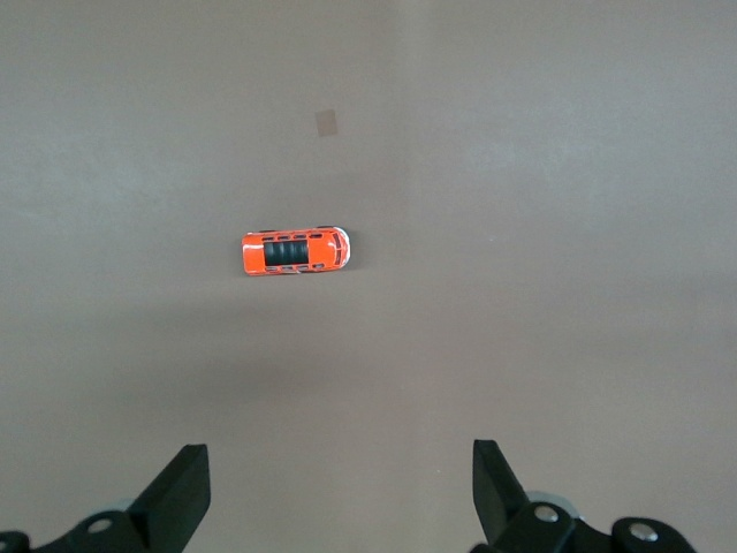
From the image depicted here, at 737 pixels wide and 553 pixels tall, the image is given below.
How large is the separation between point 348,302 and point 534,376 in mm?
258

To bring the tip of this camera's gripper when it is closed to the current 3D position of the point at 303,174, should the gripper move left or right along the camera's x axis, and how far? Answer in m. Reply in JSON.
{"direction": "left", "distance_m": 0.073}

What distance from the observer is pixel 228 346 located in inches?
22.78

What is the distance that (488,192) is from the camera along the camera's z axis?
53.8 cm

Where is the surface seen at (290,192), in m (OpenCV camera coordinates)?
(-0.099, -0.108, 0.546)

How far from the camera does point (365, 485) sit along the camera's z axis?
603 millimetres

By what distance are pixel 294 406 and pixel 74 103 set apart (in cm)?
46.2

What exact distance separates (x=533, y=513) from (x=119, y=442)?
0.650 m

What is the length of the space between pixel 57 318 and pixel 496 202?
582 millimetres

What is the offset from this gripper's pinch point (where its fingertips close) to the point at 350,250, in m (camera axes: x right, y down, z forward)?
(-0.016, -0.101, 0.391)

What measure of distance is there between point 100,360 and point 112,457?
140mm

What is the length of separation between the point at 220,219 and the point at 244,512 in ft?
1.317

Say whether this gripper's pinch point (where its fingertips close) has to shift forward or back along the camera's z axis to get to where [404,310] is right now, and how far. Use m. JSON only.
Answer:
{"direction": "forward", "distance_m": 0.400}

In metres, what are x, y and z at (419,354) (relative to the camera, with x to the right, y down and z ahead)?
(0.061, 0.093, 0.572)

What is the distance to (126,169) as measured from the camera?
54.6 centimetres

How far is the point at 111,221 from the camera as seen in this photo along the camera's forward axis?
55.7 centimetres

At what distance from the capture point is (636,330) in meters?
0.559

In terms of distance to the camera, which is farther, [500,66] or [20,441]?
[20,441]

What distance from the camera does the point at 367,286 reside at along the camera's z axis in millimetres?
561

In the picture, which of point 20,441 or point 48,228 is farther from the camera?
point 20,441

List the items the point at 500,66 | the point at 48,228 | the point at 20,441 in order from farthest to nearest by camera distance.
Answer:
the point at 20,441, the point at 48,228, the point at 500,66

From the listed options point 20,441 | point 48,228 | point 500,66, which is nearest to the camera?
point 500,66

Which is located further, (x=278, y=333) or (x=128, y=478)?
(x=128, y=478)

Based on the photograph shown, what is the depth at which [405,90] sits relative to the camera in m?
0.522

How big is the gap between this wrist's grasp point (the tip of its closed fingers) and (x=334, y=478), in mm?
485

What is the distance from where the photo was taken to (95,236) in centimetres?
56.0

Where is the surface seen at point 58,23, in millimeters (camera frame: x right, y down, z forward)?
(-369, -303, 521)
